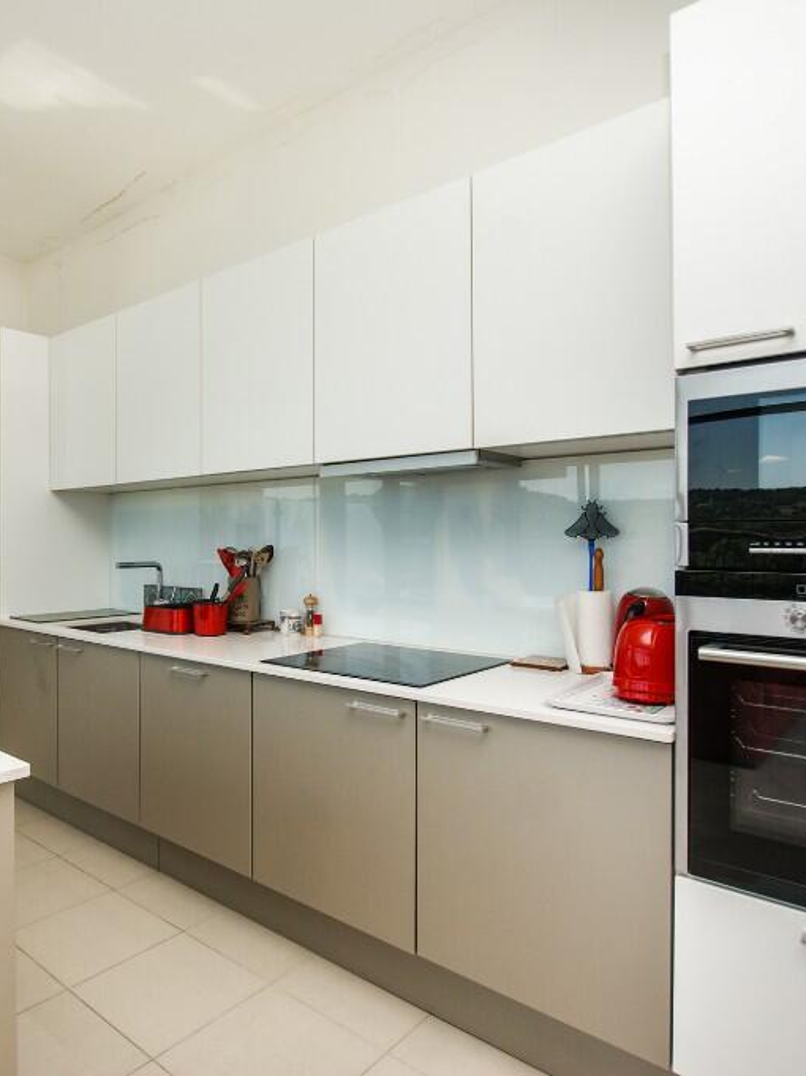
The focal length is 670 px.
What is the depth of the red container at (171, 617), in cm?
289.0
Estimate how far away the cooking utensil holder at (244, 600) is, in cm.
287.0
